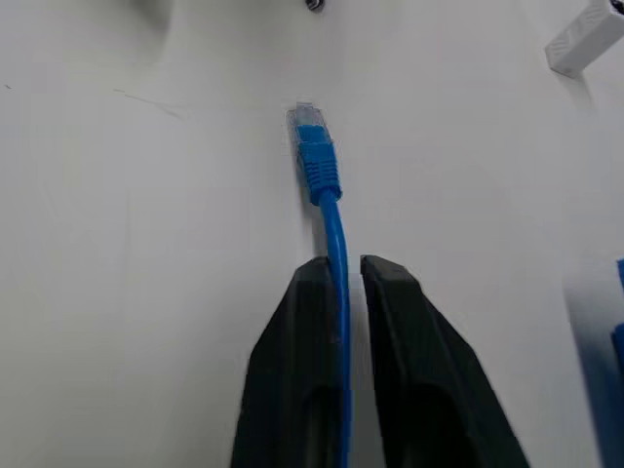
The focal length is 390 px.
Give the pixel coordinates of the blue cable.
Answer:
[333,235]

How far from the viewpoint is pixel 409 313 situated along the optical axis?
0.234ft

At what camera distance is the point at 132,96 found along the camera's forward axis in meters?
0.11

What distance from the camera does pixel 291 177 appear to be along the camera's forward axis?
0.12 metres

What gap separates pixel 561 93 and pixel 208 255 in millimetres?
214

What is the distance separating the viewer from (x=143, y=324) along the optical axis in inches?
3.51

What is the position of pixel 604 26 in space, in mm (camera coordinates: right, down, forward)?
(144, -102, 187)

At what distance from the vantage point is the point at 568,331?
13.9 centimetres

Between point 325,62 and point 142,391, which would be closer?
point 142,391

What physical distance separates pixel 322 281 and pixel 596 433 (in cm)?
11.5

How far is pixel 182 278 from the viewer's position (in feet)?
0.31

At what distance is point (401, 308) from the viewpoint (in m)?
0.07

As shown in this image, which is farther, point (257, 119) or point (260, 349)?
point (257, 119)

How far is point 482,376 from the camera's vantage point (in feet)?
0.21

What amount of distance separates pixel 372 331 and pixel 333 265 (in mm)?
20

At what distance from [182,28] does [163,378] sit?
4.36 inches

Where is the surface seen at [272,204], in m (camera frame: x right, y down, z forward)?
(-0.011, -0.009, 0.113)

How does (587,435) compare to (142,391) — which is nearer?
(142,391)
